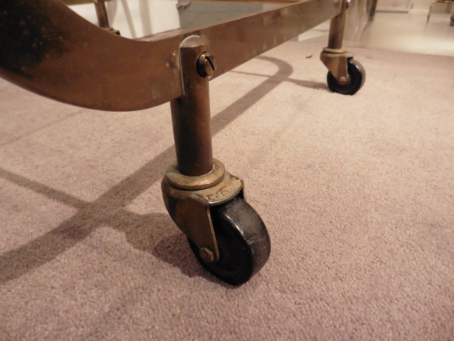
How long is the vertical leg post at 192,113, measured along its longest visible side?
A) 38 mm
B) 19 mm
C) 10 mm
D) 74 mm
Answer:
D)
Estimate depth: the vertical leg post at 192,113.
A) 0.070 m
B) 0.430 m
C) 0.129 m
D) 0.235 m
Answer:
D)
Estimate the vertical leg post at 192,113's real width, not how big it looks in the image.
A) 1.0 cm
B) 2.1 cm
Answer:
B)
